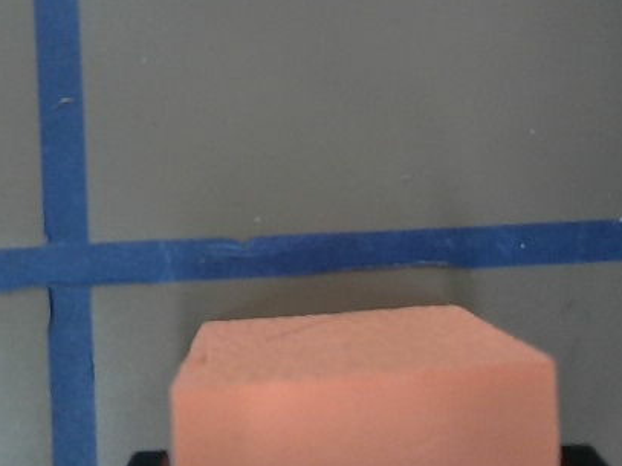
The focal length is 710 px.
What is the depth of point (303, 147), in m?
0.167
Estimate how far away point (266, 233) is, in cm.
16.7
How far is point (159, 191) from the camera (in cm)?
16.6
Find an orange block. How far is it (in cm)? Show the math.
Pixel: (372, 443)
Endpoints: (172, 449), (557, 442)
Apparent span = sqrt((557 - 172)^2 + (449 - 442)^2) = 385 px
Physical span: about 6.2 cm
Depth = focal length * physical span / apparent span = 710 * 6.2 / 385 = 11.4 cm
